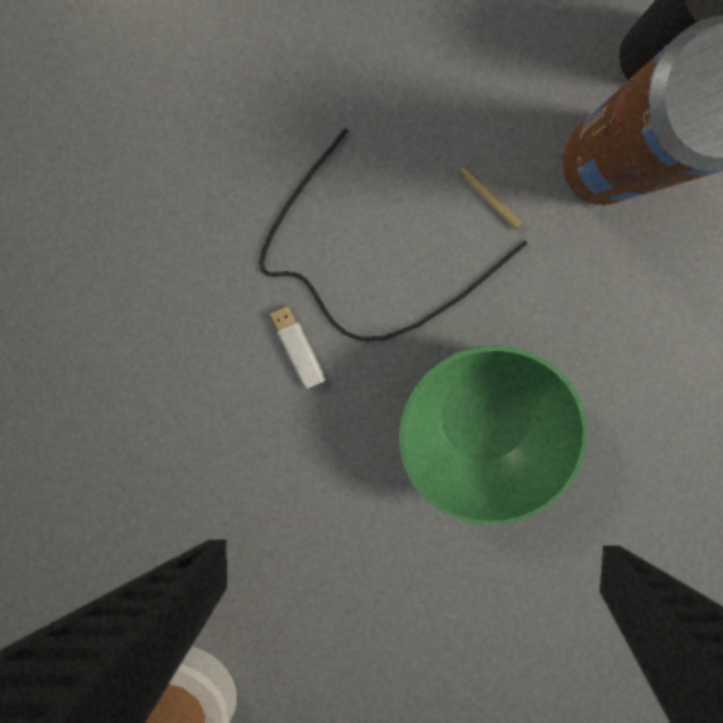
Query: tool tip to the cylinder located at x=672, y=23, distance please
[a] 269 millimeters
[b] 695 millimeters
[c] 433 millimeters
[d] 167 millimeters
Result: [a] 269 millimeters
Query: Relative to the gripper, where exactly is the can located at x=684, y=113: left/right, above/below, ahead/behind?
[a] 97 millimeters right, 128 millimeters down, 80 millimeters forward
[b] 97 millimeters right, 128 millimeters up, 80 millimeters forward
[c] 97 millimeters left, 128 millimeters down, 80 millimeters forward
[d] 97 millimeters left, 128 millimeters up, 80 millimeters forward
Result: [b] 97 millimeters right, 128 millimeters up, 80 millimeters forward
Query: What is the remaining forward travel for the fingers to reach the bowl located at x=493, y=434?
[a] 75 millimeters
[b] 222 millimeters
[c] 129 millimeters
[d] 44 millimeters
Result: [b] 222 millimeters
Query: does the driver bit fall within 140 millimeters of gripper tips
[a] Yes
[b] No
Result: [b] No
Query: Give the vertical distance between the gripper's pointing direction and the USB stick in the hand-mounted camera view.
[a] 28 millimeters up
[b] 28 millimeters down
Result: [a] 28 millimeters up
